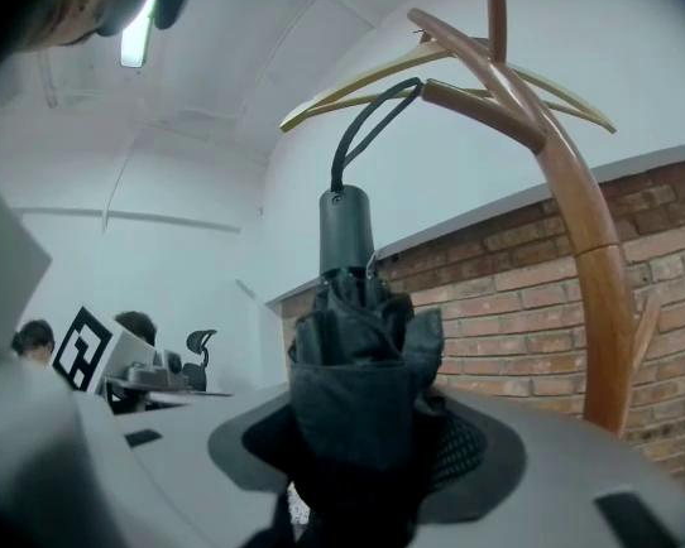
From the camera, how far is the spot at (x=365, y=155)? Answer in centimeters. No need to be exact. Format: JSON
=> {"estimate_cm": 70}
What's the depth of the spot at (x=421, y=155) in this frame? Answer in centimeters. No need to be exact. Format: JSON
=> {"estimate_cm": 50}
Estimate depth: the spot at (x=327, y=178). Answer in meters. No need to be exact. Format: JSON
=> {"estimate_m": 0.90}
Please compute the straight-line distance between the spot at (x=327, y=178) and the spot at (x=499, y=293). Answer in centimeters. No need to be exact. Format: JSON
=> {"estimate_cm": 87}
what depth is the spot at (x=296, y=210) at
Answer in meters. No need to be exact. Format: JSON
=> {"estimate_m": 1.16}
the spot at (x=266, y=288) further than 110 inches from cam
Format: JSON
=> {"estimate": false}
